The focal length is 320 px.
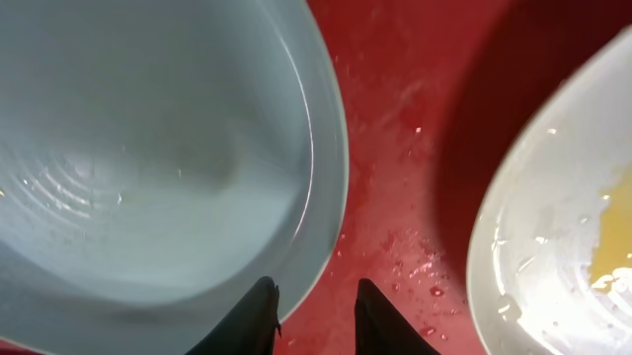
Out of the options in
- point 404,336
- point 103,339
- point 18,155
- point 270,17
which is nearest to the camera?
point 404,336

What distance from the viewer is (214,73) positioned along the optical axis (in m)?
0.107

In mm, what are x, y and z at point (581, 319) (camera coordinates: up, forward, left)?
(-60, 132, -112)

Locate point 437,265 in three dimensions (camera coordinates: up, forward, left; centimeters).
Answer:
(-3.8, 13.5, -5.3)

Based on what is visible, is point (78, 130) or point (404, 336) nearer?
point (404, 336)

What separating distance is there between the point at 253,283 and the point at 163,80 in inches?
3.45

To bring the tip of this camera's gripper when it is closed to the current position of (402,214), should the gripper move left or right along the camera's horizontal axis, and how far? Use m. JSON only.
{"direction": "right", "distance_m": 0.035}

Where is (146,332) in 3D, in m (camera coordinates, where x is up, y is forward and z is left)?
(-0.074, 0.149, 0.078)

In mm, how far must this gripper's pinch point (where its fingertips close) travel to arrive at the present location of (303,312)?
61

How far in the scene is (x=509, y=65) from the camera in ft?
0.336

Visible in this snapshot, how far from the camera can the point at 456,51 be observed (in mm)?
101

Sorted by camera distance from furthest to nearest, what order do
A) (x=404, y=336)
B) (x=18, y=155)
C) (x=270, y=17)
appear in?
(x=18, y=155)
(x=270, y=17)
(x=404, y=336)

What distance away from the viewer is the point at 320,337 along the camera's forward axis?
0.507ft

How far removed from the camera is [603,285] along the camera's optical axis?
12.6 cm

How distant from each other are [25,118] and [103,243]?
5.6 centimetres

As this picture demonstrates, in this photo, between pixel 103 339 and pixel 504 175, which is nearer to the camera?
pixel 504 175

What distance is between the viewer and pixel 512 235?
120 millimetres

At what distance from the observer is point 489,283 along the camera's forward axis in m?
0.125

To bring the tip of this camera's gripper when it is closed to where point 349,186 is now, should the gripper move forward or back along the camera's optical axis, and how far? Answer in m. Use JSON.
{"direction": "forward", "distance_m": 0.027}

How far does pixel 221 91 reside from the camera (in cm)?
10.9

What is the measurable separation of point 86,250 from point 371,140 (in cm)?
13.0

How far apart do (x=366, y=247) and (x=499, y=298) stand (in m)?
0.058

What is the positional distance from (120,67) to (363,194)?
0.097m

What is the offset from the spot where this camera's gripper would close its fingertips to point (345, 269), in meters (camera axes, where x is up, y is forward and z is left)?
(-0.005, 0.043, -0.014)

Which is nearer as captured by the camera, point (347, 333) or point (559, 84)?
point (559, 84)

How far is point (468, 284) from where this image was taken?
0.376 feet

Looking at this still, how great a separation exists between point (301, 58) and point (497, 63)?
6.3 cm
